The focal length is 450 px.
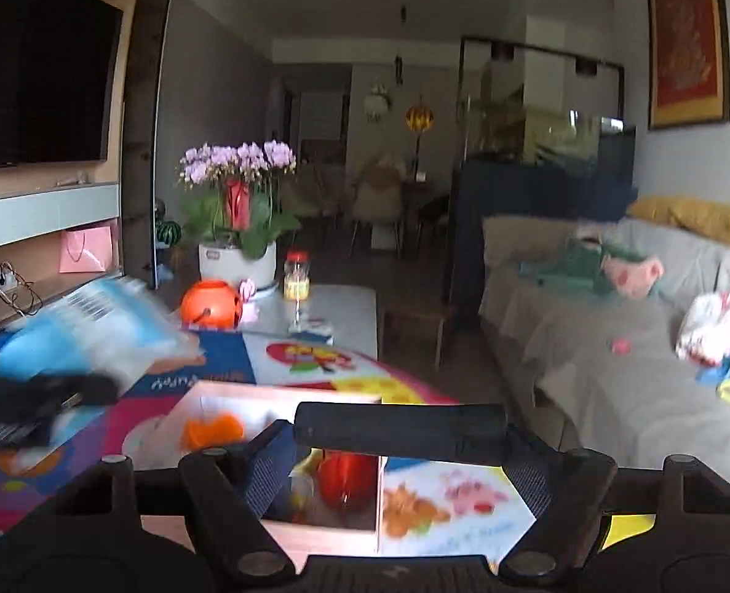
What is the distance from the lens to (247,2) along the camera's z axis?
3.91 meters

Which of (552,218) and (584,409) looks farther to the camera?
(552,218)

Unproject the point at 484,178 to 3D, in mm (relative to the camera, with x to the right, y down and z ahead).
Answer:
(569, -577, 2121)

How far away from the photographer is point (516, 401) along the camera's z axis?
1.49 metres

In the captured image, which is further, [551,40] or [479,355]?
[551,40]

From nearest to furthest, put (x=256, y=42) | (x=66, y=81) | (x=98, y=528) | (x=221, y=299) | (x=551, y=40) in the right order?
(x=98, y=528) < (x=221, y=299) < (x=66, y=81) < (x=551, y=40) < (x=256, y=42)

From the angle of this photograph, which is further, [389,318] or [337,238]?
[337,238]

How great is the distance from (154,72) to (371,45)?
3.32 metres

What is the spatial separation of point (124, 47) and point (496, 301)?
8.126 ft

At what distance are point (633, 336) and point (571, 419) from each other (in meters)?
0.32

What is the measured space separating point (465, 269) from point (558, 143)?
3.001 ft

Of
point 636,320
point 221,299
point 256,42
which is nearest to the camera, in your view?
point 221,299

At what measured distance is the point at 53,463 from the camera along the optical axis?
36.6 centimetres

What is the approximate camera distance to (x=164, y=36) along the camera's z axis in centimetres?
249.1

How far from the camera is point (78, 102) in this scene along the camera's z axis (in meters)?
1.93

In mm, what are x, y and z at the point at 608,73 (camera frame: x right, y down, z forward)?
(1404, -1342, 2204)

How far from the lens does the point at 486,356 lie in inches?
76.96

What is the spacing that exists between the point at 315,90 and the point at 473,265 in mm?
4537

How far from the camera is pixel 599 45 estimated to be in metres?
2.58

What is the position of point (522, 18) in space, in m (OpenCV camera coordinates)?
(1.300, -2.412, 3.261)

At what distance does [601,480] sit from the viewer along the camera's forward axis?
0.247 ft

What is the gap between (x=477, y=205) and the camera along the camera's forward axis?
2.15m

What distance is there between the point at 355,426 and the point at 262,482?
33 millimetres
